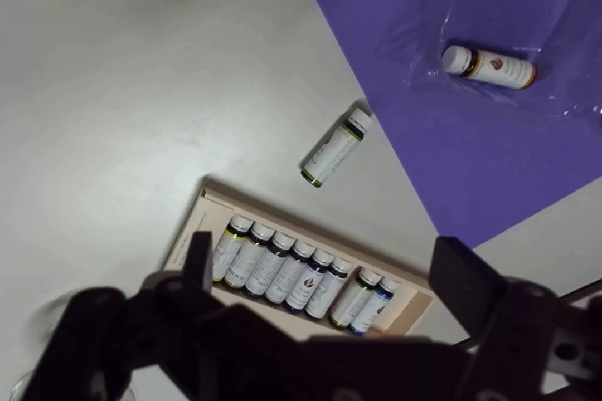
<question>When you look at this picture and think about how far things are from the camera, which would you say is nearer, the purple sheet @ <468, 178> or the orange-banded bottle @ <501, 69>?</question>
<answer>The orange-banded bottle is closer to the camera.</answer>
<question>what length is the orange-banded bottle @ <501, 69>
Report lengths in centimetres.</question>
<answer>It measures roughly 8 cm.</answer>
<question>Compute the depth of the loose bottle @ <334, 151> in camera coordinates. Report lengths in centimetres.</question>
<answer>Depth: 37 cm.</answer>
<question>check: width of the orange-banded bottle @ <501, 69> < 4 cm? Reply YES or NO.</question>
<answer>YES</answer>
